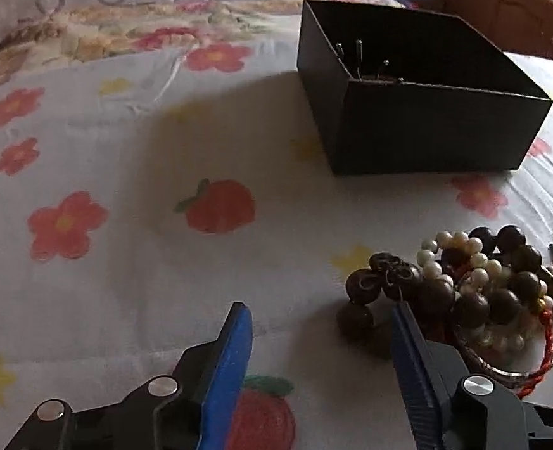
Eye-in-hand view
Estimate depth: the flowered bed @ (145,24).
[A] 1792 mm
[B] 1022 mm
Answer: B
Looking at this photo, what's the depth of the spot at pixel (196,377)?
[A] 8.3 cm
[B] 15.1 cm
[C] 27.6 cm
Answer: A
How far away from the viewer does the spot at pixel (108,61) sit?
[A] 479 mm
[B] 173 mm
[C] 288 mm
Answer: C
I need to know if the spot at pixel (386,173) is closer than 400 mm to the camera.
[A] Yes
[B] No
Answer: A
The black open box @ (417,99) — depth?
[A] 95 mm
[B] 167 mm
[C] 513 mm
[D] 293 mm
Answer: B
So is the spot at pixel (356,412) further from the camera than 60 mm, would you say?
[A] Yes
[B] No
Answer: A
